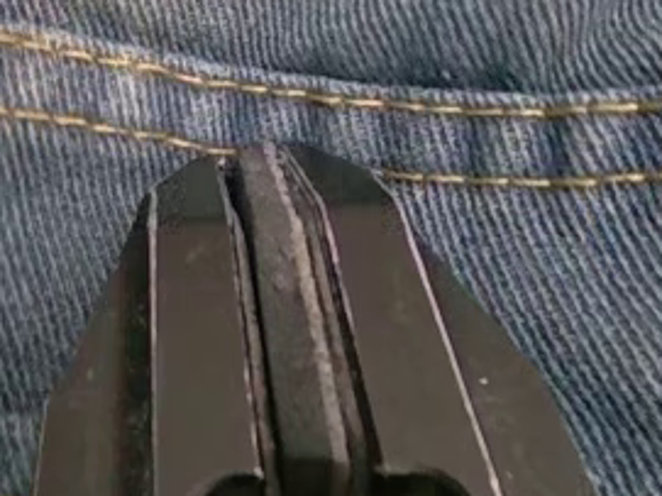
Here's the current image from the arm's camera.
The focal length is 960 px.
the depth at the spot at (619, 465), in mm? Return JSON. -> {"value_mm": 96}
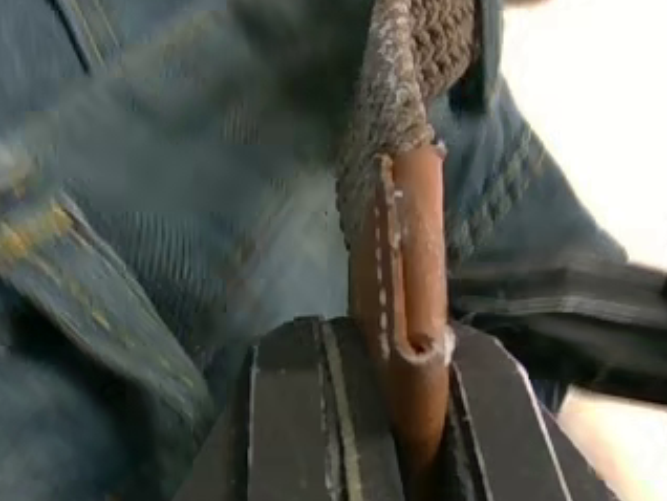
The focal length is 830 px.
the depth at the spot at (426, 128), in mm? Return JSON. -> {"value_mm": 80}
